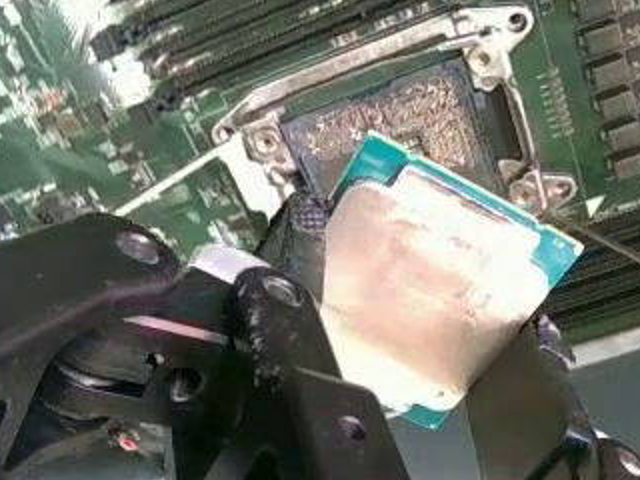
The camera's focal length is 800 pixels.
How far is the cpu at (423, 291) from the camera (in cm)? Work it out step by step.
Physical size ≈ 3.9 cm
Edges: (322, 234), (506, 339)
Size in pixels = sqrt((506 - 322)^2 + (339 - 234)^2) = 212 px
Distance from the camera = focal length * physical size / size in pixels = 800 * 3.9 / 212 = 14.7 cm
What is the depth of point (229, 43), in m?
0.232
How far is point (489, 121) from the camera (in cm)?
24.4
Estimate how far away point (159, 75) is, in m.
0.230
